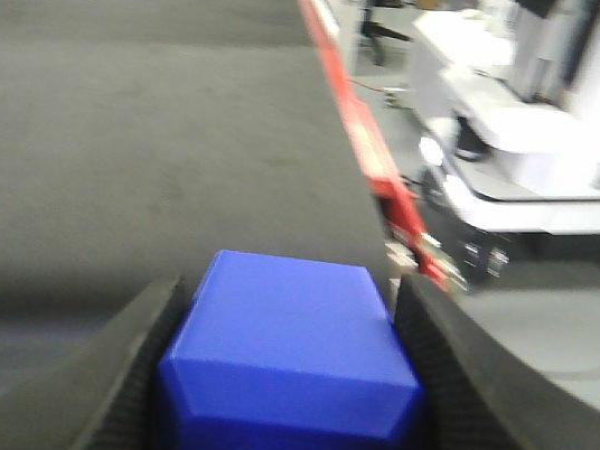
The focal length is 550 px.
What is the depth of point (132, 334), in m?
0.092
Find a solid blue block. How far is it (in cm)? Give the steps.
Pixel: (286, 368)
Edge pixels: (163, 357), (404, 357)
Apparent size = 404 - 163 = 241 px
Physical size ~ 4.2 cm
Depth = focal length * physical size / apparent size = 550 * 4.2 / 241 = 9.6 cm
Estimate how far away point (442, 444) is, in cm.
8.4
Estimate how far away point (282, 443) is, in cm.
8.6
